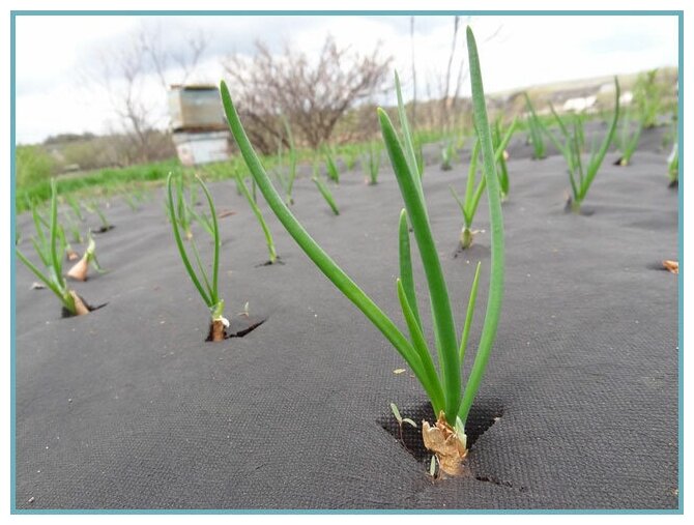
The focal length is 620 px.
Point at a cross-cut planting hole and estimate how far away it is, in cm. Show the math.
Pixel: (426, 413)
Edges: (383, 429), (502, 413)
Span in pixels = √((502 − 383)² + (429 − 413)²) = 120 px
Physical span ≈ 6.2 cm
Depth = focal length × physical span / span in pixels = 620 × 6.2 / 120 = 32.0 cm
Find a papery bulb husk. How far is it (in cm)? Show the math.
Pixel: (444, 445)
Edges: (426, 421), (460, 474)
Span in pixels = √((460 − 426)² + (474 − 421)²) = 63 px
Physical span ≈ 2.9 cm
Depth = focal length × physical span / span in pixels = 620 × 2.9 / 63 = 28.5 cm
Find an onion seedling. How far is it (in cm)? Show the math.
Pixel: (440, 301)
Edges: (378, 112), (459, 472)
Span in pixels = √((459 − 378)² + (472 − 112)²) = 369 px
Physical span ≈ 16.8 cm
Depth = focal length × physical span / span in pixels = 620 × 16.8 / 369 = 28.2 cm
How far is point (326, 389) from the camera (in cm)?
35.4
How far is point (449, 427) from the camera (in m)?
0.291
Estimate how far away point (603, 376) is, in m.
0.336
